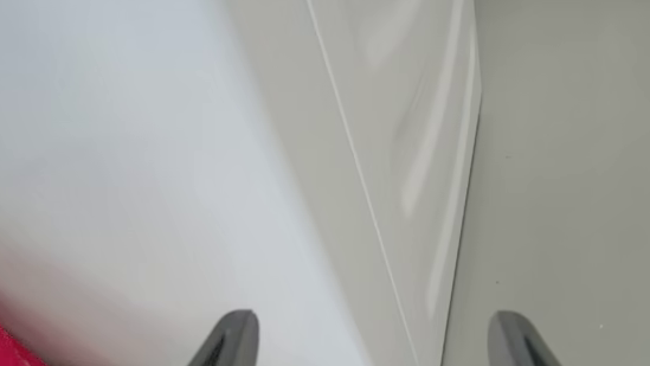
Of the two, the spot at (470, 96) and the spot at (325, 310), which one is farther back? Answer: The spot at (470, 96).
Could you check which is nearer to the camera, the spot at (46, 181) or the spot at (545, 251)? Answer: The spot at (46, 181).
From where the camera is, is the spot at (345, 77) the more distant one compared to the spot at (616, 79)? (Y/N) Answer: N.
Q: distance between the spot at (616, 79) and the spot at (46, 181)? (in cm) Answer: Approx. 51.9 cm.
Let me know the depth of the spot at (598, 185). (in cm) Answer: Approx. 47.0 cm.
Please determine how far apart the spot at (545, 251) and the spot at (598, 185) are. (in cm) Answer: Approx. 8.1 cm.
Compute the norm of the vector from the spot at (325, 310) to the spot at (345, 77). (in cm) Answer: Approx. 9.4 cm.
